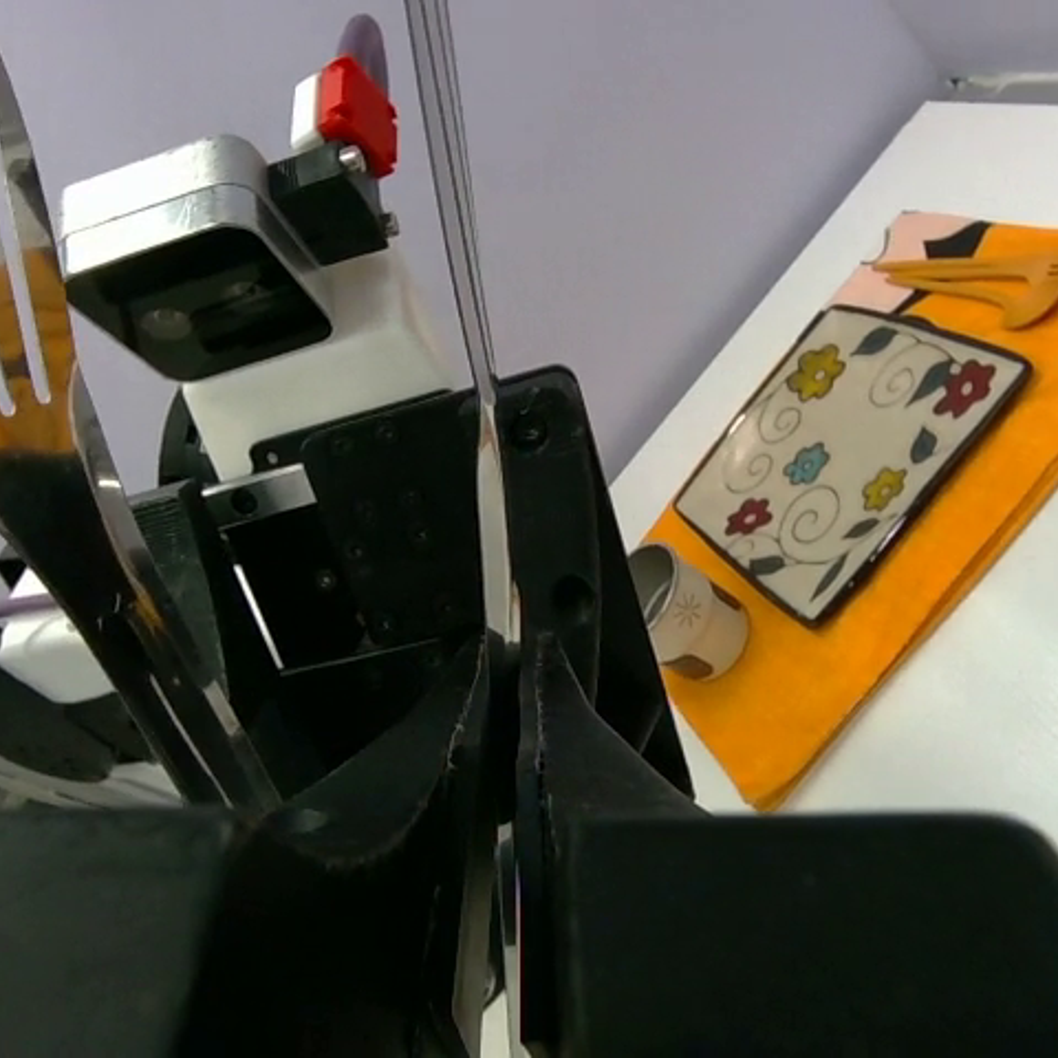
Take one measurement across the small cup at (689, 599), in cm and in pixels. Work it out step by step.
Real size ≈ 9.3 cm
Endpoints: (675, 552), (714, 677)
Size in the image = sqrt((714 - 675)^2 + (677 - 552)^2) = 131 px
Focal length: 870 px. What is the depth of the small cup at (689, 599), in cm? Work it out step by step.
Depth = focal length * real size / size in the image = 870 * 9.3 / 131 = 61.8 cm
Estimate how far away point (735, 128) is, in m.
0.76
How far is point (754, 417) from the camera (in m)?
0.70
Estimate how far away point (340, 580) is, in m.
0.20
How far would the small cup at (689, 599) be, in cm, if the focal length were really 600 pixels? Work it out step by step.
Depth = focal length * real size / size in the image = 600 * 9.3 / 131 = 42.6 cm
